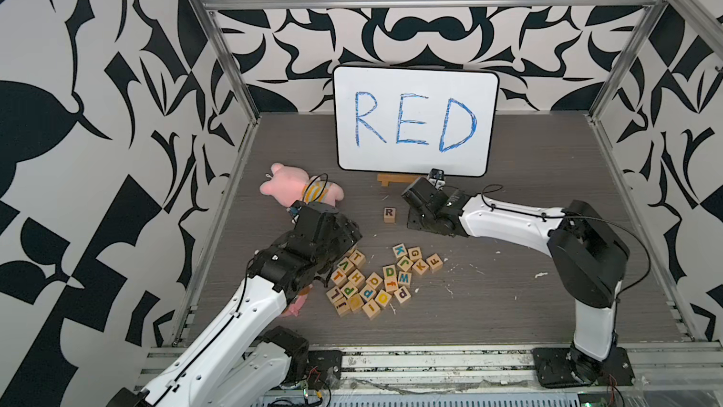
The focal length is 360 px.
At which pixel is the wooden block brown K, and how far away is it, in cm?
(420, 266), 87.2 cm
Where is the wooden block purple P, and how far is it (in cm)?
(402, 294), 83.0 cm
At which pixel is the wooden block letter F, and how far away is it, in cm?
(434, 261), 87.8 cm
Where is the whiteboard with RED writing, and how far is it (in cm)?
(389, 120), 95.5 cm
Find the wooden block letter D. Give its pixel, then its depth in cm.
(390, 272), 86.2 cm
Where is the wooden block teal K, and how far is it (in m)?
(399, 250), 0.899 m
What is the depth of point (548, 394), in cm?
73.4
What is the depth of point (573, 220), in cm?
54.5
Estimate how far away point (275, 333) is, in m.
0.675
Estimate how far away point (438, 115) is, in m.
0.940
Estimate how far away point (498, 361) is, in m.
0.769
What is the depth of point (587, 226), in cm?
53.9
